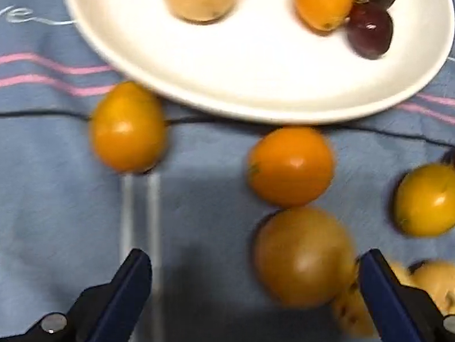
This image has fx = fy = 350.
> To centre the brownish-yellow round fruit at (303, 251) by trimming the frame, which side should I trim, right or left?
left
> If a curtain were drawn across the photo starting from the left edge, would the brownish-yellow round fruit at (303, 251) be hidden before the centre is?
no
